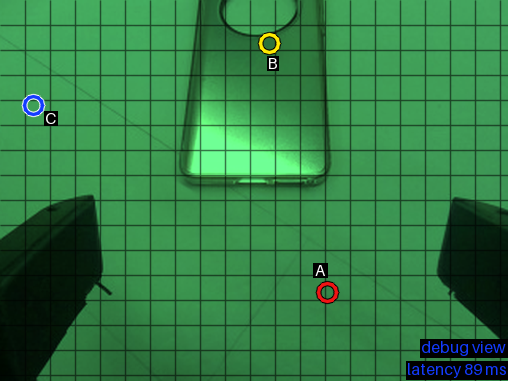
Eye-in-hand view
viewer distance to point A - 6.4 inches
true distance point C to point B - 6.2 inches
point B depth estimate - 8.7 inches
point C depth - 8.5 inches
